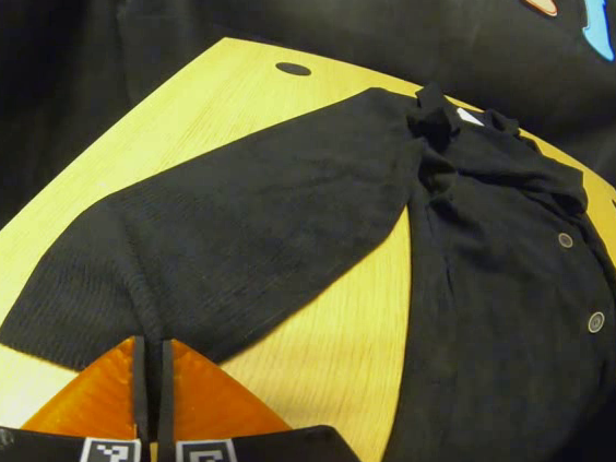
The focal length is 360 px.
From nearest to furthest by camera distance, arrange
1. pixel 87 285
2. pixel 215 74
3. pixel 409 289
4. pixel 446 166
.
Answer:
pixel 87 285 < pixel 409 289 < pixel 446 166 < pixel 215 74

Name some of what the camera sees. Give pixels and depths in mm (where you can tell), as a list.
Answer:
- yellow table (215,96): 300 mm
- garment (510,293)
- black sleeve (226,238): 172 mm

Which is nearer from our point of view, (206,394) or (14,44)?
(206,394)

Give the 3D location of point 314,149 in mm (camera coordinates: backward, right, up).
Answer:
(-256, 7, 68)

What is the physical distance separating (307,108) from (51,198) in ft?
0.847

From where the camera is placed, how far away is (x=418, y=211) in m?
0.241

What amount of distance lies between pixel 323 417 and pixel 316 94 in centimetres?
35.2

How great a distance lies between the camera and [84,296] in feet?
0.399

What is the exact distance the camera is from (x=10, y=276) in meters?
0.113

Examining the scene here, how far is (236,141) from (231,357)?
17.0 cm

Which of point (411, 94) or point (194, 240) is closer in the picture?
point (194, 240)

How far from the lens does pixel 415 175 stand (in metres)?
0.271

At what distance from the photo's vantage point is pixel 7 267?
0.115 meters

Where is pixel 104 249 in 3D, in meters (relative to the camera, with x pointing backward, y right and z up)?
(-0.139, -0.092, -0.011)

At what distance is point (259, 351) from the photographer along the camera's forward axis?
0.140 m

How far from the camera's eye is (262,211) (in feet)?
0.633

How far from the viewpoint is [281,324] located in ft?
0.501

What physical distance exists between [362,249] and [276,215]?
0.055 m
